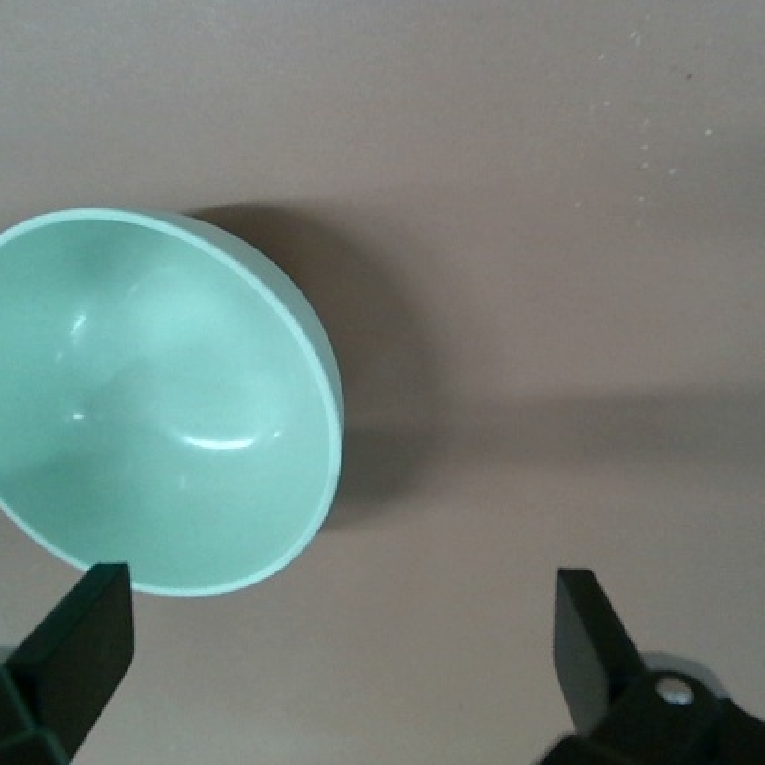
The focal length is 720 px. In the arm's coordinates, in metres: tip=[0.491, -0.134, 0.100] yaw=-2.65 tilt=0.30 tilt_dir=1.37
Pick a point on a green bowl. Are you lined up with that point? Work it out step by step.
Green bowl: at (142, 397)
Where the gripper would land: (420, 387)
Offset right in the picture ≈ -0.112 m
Offset up in the picture ≈ -0.012 m
Picture right, in the arm's axes = (cos(yaw), sin(yaw)) = (cos(-2.65), sin(-2.65)) = (-0.882, -0.472)
Picture up, in the arm's axes = (-sin(yaw), cos(yaw)) = (0.472, -0.882)
Move = offset right × picture right + offset up × picture up = -0.112 × (-0.882, -0.472) + (-0.012) × (0.472, -0.882) = (0.093, 0.063) m
Goal = tip + move = (0.491, -0.134) + (0.093, 0.063) = (0.584, -0.071) m
Distance to move = √(0.093² + 0.063²) = 0.112 m
Lined up (within 0.02 m)? 0.112 ≥ 0.02, so no
